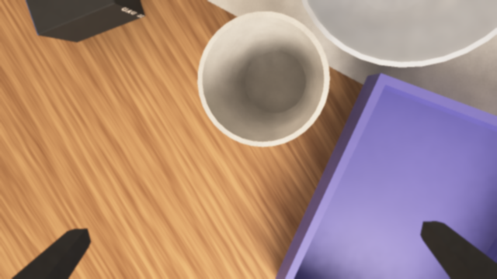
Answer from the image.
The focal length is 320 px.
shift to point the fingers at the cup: 1.1 cm to the right and 0.4 cm up.
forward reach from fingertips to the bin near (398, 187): 16.0 cm.
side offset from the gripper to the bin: 12.2 cm to the right.
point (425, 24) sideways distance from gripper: 12.8 cm to the right.
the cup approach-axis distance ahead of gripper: 19.9 cm.
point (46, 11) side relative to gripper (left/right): Left.
